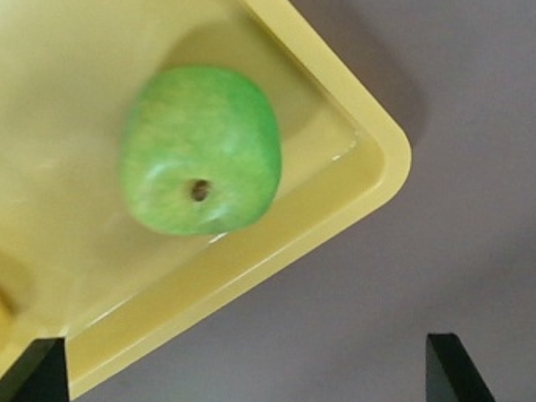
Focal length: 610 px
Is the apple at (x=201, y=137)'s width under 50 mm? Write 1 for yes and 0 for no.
0
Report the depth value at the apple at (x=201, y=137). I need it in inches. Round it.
around 10 in
